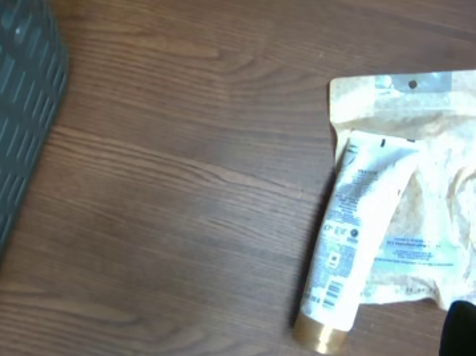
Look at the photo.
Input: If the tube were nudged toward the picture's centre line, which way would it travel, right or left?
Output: Left.
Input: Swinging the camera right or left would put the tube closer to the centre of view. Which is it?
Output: Right.
